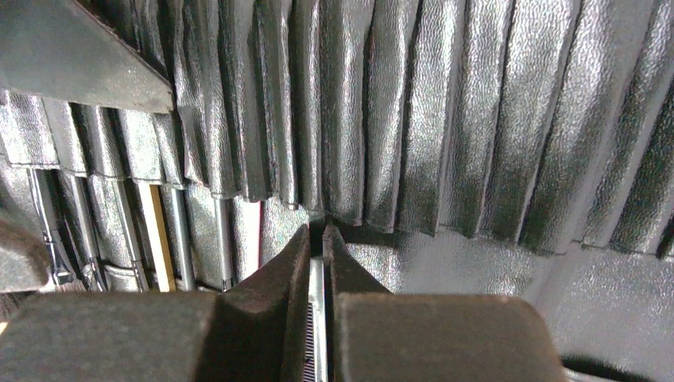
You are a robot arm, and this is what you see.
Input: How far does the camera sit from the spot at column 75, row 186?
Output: approximately 0.184 m
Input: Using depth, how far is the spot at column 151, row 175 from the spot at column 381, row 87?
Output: approximately 0.118 m
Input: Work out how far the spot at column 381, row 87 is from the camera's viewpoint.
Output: approximately 0.114 m
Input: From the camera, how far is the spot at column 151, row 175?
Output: approximately 0.163 m
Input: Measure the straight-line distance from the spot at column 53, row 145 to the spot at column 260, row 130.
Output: approximately 0.126 m
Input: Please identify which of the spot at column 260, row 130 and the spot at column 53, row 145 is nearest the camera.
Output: the spot at column 260, row 130
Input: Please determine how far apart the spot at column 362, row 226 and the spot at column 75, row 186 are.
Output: approximately 0.160 m
